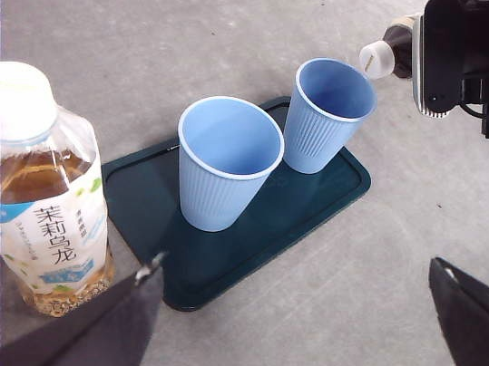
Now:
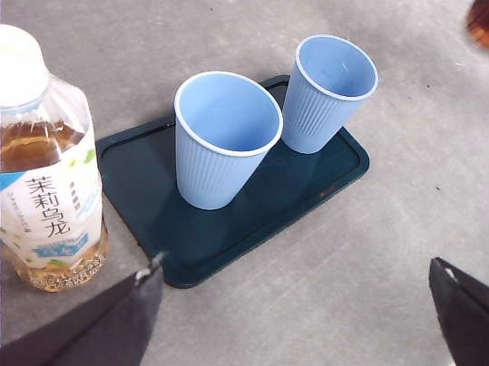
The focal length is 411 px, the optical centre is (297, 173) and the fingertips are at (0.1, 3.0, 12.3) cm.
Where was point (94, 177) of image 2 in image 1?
[100, 204]
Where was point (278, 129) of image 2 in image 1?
[279, 151]
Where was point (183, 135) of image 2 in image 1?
[187, 159]
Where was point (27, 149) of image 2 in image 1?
[36, 179]
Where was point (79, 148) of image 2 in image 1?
[86, 177]
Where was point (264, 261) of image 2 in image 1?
[267, 282]
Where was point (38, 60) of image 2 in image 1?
[46, 94]
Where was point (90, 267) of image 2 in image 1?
[95, 292]
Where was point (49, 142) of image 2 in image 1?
[57, 171]
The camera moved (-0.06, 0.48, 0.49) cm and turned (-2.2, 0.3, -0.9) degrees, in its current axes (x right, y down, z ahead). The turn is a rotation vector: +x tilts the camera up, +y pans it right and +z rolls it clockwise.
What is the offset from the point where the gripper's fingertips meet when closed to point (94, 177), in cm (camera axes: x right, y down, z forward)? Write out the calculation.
Same point in image 1: (100, 204)
Lens distortion: small
Without the rotation = (100, 204) rotated by (2.2, -0.3, 0.9) degrees = (97, 185)
Disparity in y = 185 - 177 = 8 px, too small to triangulate
Depth: about 23.3 cm
Right of the camera = (x - centre x) * depth / focal length = (94 - 297) * 23.3 / 411 = -11.5 cm
Down from the camera = (y - centre y) * depth / focal length = (177 - 173) * 23.3 / 411 = 0.2 cm
From the fingertips = (right, down, depth) - fingertips = (-11.5, 0.2, 23.3) - (0.1, 3.0, 12.3) = (-11.6, -2.8, 11.0) cm
Is that point where the fingertips would close? no
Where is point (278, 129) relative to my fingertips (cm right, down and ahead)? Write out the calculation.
Same point in image 1: (279, 151)
Lens distortion: small
Without the rotation = (279, 151) rotated by (2.2, -0.3, 0.9) degrees = (277, 135)
Disparity in y = 135 - 129 = 6 px, too small to triangulate
Depth: about 32.7 cm
Right of the camera = (x - centre x) * depth / focal length = (278 - 297) * 32.7 / 411 = -1.5 cm
Down from the camera = (y - centre y) * depth / focal length = (129 - 173) * 32.7 / 411 = -3.5 cm
From the fingertips = (right, down, depth) - fingertips = (-1.5, -3.5, 32.7) - (0.1, 3.0, 12.3) = (-1.6, -6.5, 20.4) cm
Is that point where the fingertips would close? no
